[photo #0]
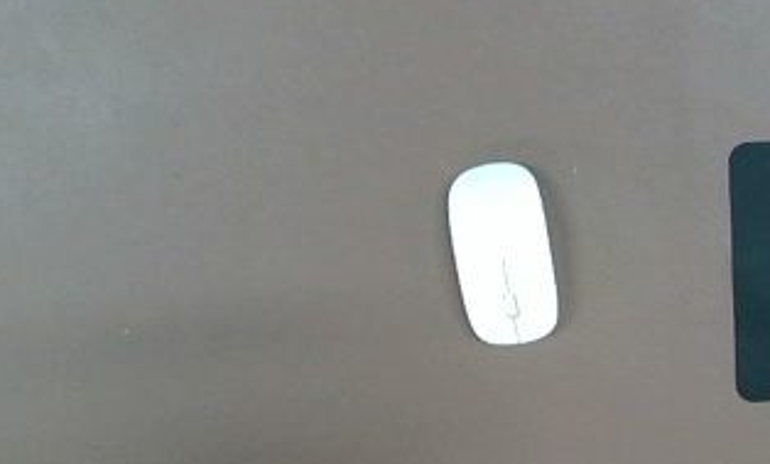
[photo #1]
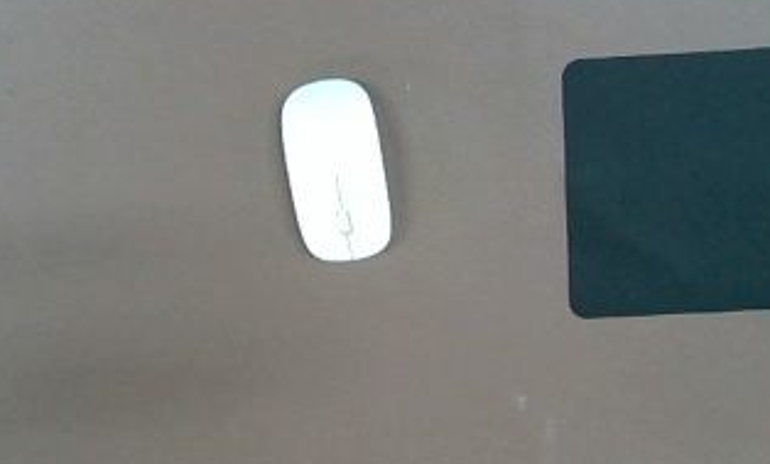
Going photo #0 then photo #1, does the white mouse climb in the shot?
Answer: yes
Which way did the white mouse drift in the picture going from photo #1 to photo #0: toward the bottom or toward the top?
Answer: toward the bottom
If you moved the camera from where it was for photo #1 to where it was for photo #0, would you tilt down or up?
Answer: up
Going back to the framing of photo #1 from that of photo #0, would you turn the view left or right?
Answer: right
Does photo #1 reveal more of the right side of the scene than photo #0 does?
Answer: yes
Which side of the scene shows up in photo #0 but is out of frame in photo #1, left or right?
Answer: left
